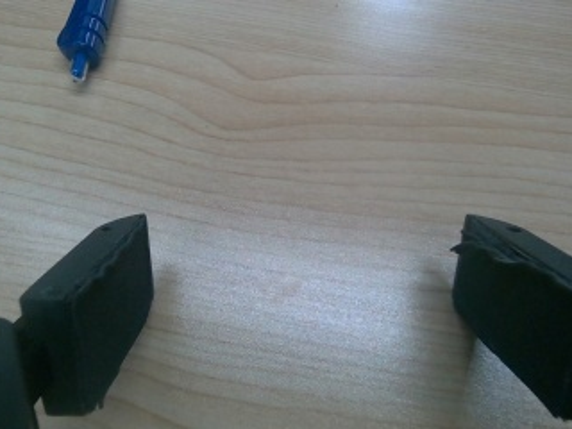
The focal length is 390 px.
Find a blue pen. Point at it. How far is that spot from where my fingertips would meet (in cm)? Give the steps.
Where the fingertips would meet: pixel (299, 244), depth ≈ 11.2 cm
Blue pen: pixel (81, 40), depth ≈ 13.7 cm
Forward = object depth − fingertip depth = 13.7 − 11.2 = 2.5 cm
Right of the fingertips ≈ -7.5 cm
Down from the fingertips ≈ -7.0 cm
Straight-line distance = √(forward² + right² + down²) = √(2.5² + (-7.5)² + (-7.0)²) = 10.6 cm
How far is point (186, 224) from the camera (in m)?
0.112
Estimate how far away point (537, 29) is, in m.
0.152
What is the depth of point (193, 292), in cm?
10.3
